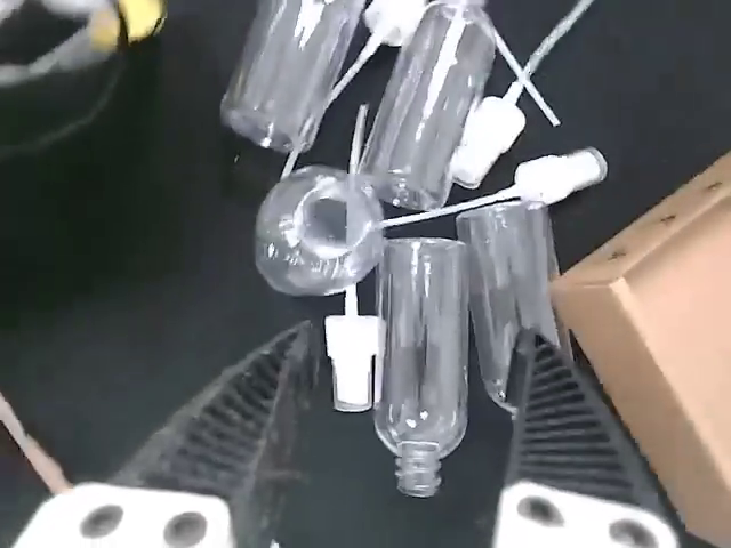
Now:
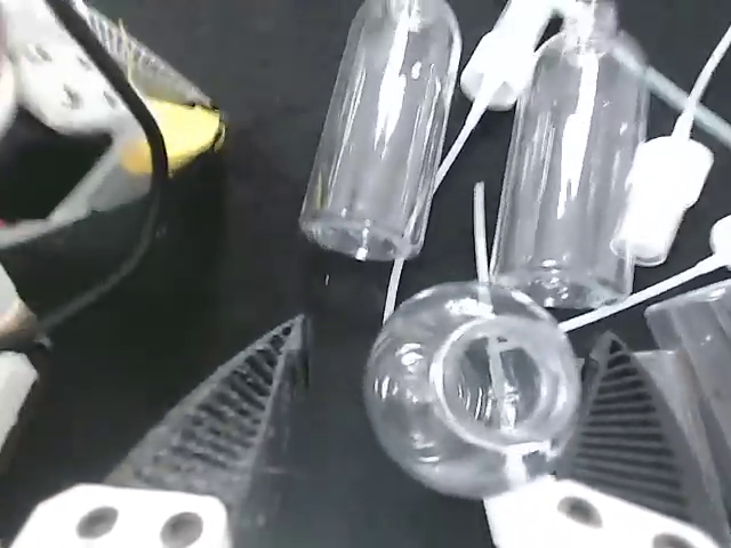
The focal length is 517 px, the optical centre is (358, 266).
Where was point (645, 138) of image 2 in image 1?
[482, 95]
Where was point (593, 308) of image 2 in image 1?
[424, 210]
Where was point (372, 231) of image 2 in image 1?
[276, 126]
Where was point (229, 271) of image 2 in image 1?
[157, 138]
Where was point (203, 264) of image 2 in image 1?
[136, 128]
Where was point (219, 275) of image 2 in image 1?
[149, 140]
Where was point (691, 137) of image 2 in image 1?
[517, 103]
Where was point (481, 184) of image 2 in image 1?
[366, 105]
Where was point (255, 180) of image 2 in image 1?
[186, 66]
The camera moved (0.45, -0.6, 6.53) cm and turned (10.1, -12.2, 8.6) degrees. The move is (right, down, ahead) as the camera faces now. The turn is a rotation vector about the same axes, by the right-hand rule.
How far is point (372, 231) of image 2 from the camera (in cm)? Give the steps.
Same point in image 1: (276, 126)
Lens distortion: small
Without the rotation = (276, 126) rotated by (-10.1, 12.2, -8.6) degrees = (375, 227)
Shift in y = 227 − 231 = -4 px, too small to triangulate
Estimated depth ≈ 16.4 cm
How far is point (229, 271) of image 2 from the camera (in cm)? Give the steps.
Same point in image 1: (157, 138)
Lens distortion: small
Without the rotation = (157, 138) rotated by (-10.1, 12.2, -8.6) degrees = (270, 257)
Shift in x = 270 − 229 = 41 px
Pixels from centre = 270 − 358 = -88 px
Depth = (focal length × move right − pixels from centre × move ahead) / shift = (517 × 0.45 − (-88) × 6.53) / 41 = (232.65 − (-574.64)) / 41 = 807.29 / 41 = 19.7 cm
